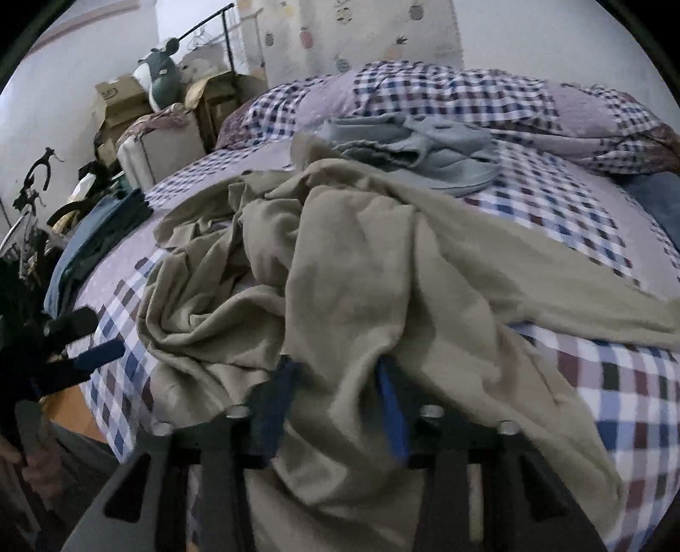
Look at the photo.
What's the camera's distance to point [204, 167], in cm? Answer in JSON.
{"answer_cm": 71.8}
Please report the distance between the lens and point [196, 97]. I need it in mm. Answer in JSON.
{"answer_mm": 944}
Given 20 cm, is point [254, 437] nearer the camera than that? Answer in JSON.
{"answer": true}
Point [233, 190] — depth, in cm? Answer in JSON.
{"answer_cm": 28.4}
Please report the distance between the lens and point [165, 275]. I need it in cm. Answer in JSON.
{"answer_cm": 17.1}
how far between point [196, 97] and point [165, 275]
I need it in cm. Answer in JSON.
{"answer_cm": 142.8}
